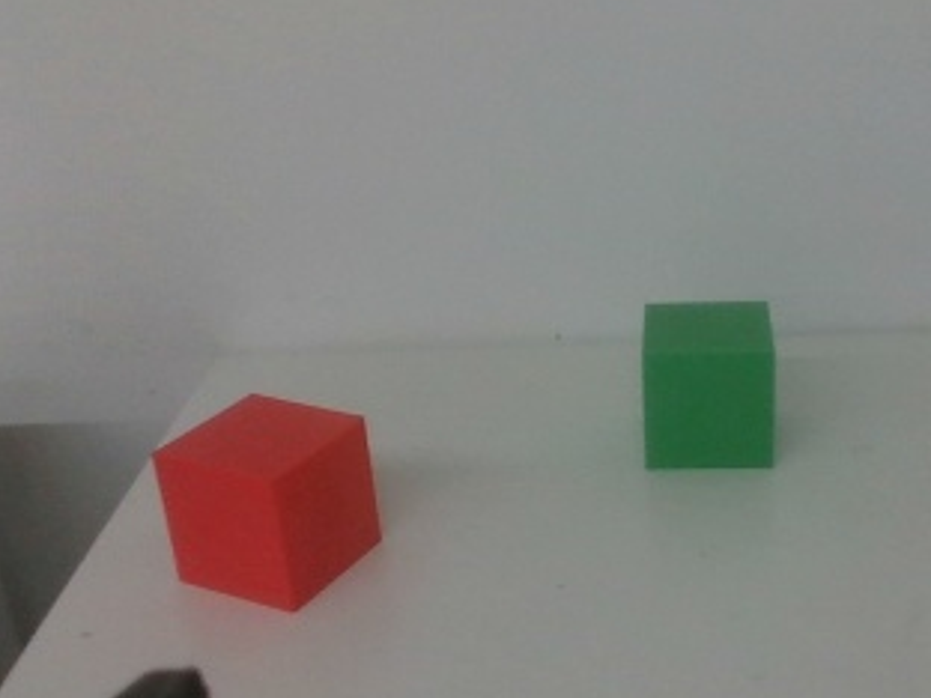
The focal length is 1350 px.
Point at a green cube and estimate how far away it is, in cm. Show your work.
Location: (705, 341)
Opposite edges: (708, 305), (708, 466)
Size in pixels = 466 - 305 = 161 px
Physical size ≈ 6.5 cm
Depth = focal length × physical size / size in pixels = 1350 × 6.5 / 161 = 54.5 cm
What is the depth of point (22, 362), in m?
0.666
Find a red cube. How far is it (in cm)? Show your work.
Location: (270, 496)
Opposite edges: (167, 526), (371, 481)
Size in pixels = √((371 - 167)² + (526 - 481)²) = 209 px
Physical size ≈ 7.2 cm
Depth = focal length × physical size / size in pixels = 1350 × 7.2 / 209 = 46.5 cm
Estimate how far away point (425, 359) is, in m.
0.661
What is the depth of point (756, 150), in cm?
60.5
